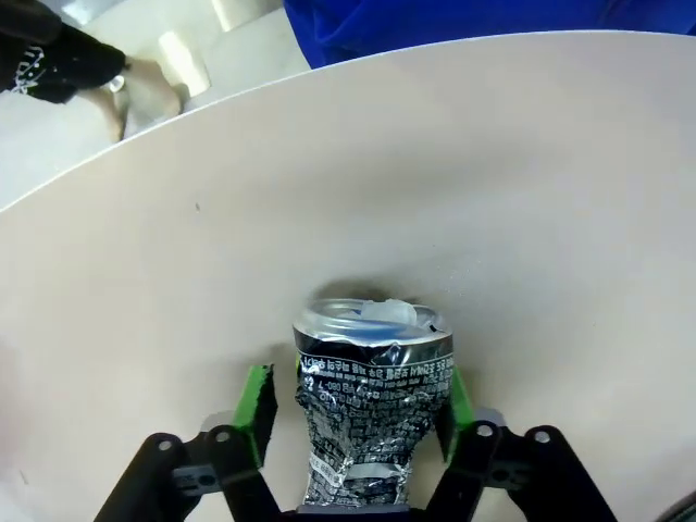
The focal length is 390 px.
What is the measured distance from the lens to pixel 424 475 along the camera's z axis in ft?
0.547

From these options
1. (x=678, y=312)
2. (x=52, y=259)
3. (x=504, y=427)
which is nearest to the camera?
(x=504, y=427)

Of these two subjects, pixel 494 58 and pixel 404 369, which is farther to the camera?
pixel 494 58

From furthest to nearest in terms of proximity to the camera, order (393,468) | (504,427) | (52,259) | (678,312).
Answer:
(52,259), (678,312), (393,468), (504,427)

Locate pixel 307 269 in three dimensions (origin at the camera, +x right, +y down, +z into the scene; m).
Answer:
(-0.017, 0.001, 0.167)

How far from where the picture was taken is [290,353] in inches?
6.68

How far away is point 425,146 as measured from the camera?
0.524 feet

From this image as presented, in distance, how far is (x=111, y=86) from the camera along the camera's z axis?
99.3cm

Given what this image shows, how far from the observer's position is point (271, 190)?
167 millimetres

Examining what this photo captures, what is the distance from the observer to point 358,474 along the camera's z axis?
126 millimetres

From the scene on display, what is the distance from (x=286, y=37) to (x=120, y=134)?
0.627 metres

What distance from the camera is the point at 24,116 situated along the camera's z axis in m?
1.160

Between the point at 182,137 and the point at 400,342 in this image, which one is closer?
the point at 400,342

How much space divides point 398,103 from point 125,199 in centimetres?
14.0

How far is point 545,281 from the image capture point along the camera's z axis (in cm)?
15.7

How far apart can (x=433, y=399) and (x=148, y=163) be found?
166 millimetres

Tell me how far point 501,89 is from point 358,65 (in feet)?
0.216

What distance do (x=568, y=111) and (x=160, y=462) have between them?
0.677 ft

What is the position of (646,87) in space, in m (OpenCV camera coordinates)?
(0.156, -0.093, 0.146)

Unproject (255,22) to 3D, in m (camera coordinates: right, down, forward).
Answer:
(-0.305, -0.805, 1.091)

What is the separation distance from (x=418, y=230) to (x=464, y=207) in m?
0.022

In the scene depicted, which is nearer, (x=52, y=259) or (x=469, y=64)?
(x=469, y=64)

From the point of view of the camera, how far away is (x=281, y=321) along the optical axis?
16.9 centimetres
